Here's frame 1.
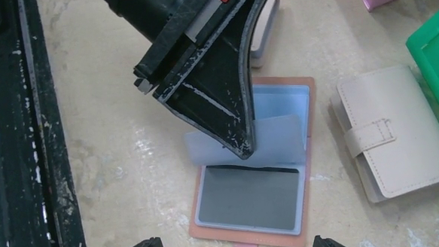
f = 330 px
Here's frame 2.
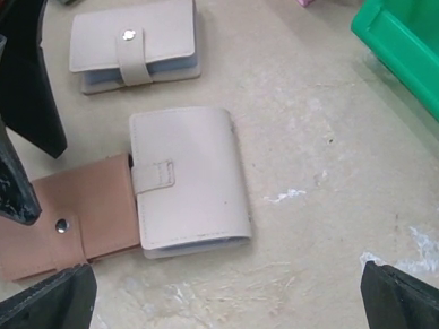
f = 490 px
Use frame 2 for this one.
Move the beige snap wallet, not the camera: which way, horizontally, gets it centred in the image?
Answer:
right
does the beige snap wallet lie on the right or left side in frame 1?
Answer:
right
